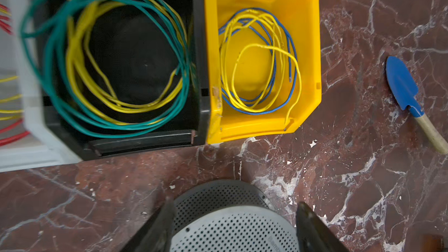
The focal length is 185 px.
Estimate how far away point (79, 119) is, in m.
0.150
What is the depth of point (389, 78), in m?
0.333
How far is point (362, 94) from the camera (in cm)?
32.3
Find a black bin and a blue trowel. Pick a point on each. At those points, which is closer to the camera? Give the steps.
Black bin: pixel (115, 143), depth: about 18.0 cm
Blue trowel: pixel (404, 86), depth: about 34.2 cm
Depths: 18.0 < 34.2
Closer: black bin
